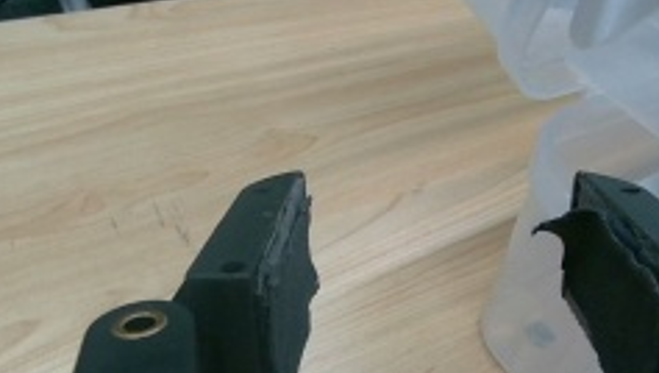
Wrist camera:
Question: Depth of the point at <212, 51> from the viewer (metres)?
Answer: Approx. 0.417 metres.

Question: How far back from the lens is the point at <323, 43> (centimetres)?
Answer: Approx. 43.8 centimetres.

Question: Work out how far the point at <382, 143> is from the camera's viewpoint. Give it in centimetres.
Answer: Approx. 35.9 centimetres.

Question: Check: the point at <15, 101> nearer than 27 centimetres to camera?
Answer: No.

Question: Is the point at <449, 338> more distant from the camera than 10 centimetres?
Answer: Yes.

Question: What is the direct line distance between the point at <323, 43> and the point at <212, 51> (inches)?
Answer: Approx. 3.0 inches.

